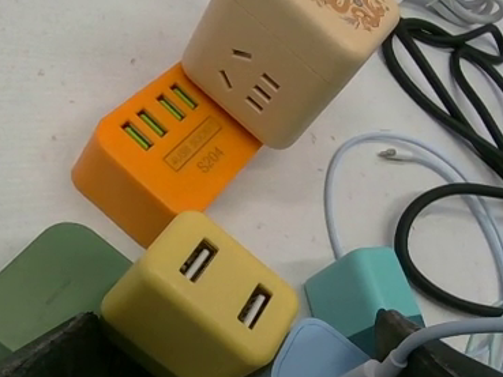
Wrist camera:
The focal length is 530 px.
Suppose the image is cut in two down the middle and only the right piece is saved. Is the green power strip in the saved piece? Answer: no
If the green power strip stays put and the orange USB hub is nudged so they separate, which way is the orange USB hub nudged, right or left, as the camera sees it? Answer: right
Seen by the camera, which item is not farther left, the orange USB hub or the teal USB plug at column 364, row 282? Answer: the teal USB plug
If this image were displayed mirrored, would the teal USB plug show up on the left or right half? Answer: left
